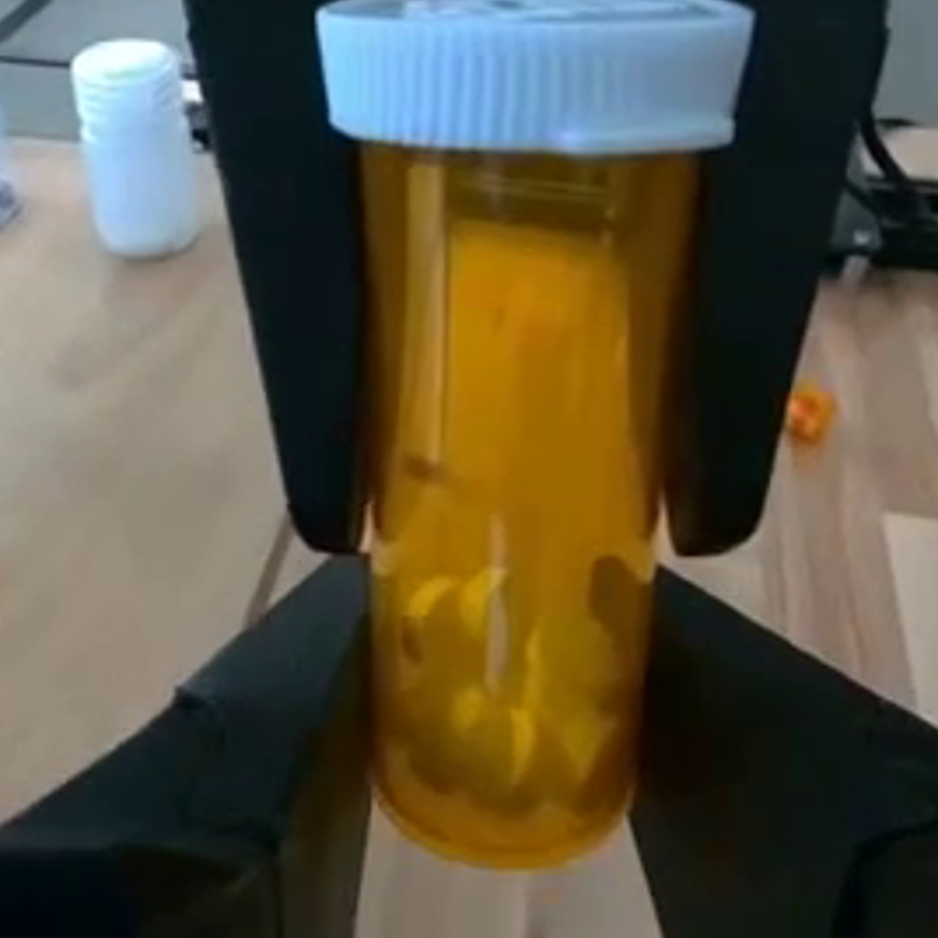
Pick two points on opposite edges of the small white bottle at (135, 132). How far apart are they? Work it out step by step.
Actual size ~ 6.7 cm
Endpoints: (122, 39), (154, 258)
Size in the image = sqrt((154 - 122)**2 + (258 - 39)**2) = 221 px
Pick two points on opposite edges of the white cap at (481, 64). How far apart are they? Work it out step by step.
Actual size ~ 2.7 cm
Endpoints: (323, 64), (743, 64)
Size in the image = 743 - 323 = 420 px
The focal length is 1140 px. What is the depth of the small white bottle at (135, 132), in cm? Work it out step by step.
Depth = focal length * actual size / size in the image = 1140 * 6.7 / 221 = 34.6 cm
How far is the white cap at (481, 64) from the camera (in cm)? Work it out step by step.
Depth = focal length * actual size / size in the image = 1140 * 2.7 / 420 = 7.3 cm
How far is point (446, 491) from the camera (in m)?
0.082
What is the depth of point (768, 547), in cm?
47.2
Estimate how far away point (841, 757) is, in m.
0.067
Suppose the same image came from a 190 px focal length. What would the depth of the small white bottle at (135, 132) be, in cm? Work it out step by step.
Depth = focal length * actual size / size in the image = 190 * 6.7 / 221 = 5.8 cm
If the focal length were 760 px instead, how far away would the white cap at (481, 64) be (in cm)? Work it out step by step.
Depth = focal length * actual size / size in the image = 760 * 2.7 / 420 = 4.9 cm
